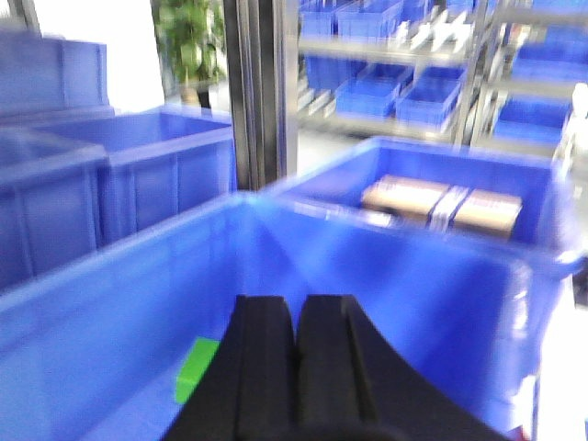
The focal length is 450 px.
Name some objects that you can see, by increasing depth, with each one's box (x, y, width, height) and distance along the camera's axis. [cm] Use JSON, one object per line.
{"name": "blue plastic bin", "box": [0, 197, 558, 244], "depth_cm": 39.5}
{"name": "green block", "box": [175, 337, 45, 66], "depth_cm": 47.4}
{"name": "blue plastic bin", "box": [0, 129, 106, 162], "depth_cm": 59.0}
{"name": "blue plastic bin", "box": [36, 107, 200, 136], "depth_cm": 75.5}
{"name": "brown cardboard box", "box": [454, 189, 68, 50], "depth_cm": 77.3}
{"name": "brown cardboard box", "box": [362, 175, 88, 49], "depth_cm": 83.9}
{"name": "blue plastic bin", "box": [266, 138, 316, 139], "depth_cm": 84.5}
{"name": "blue plastic bin", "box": [0, 31, 108, 88], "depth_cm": 102.4}

